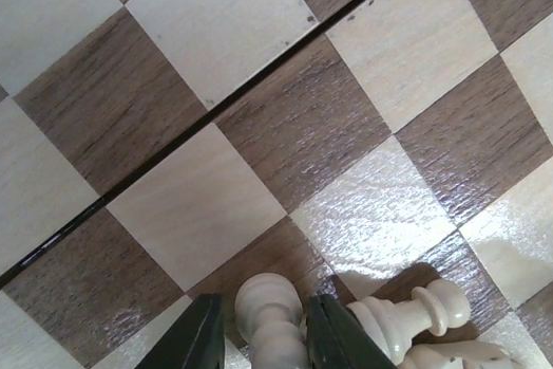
[INFO] EE-frame vertical error the pale pawn near (267, 299): 0.6 centimetres up
[INFO] lens-to-pale pawn near (267, 299) distance: 9.3 centimetres
